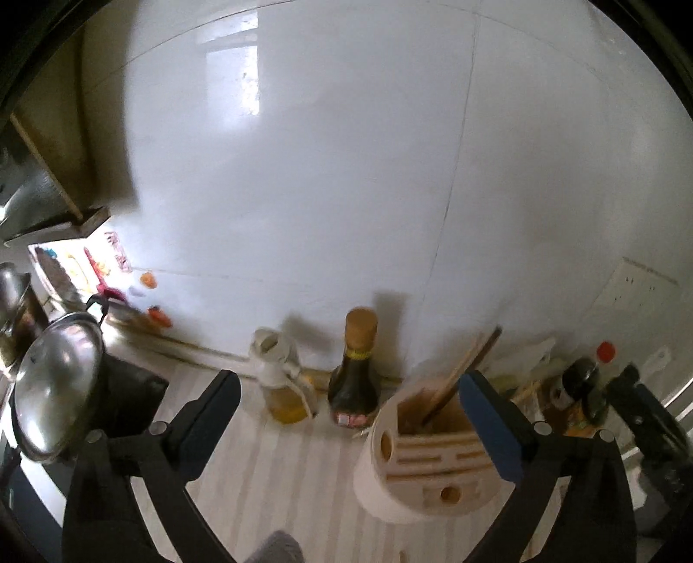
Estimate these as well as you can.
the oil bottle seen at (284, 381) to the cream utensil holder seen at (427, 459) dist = 18.7 cm.
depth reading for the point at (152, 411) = 35.9 cm.
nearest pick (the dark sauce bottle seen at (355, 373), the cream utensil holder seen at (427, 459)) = The cream utensil holder.
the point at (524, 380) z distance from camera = 28.3 cm.
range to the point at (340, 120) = 17.0 cm.
